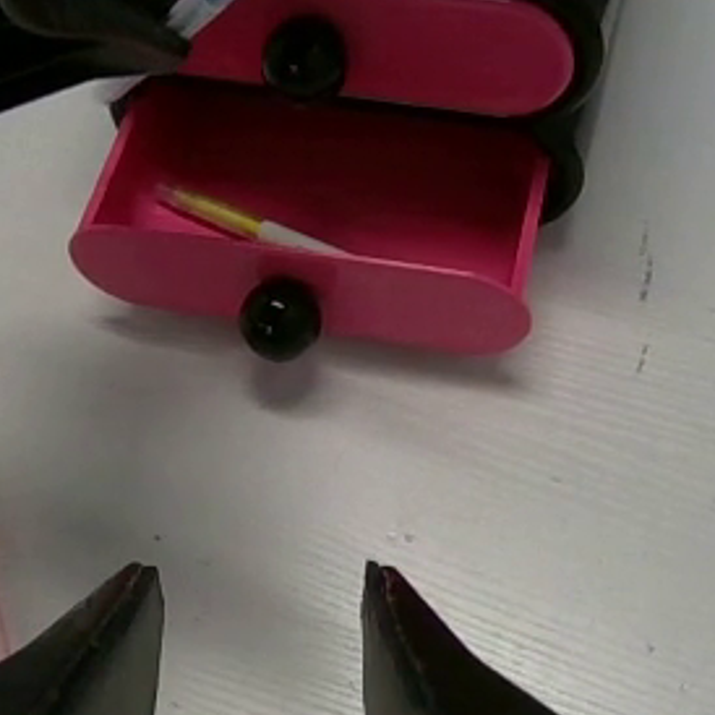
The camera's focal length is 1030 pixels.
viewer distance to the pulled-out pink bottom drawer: 42cm.
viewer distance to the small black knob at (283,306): 37cm.
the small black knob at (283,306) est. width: 3cm.
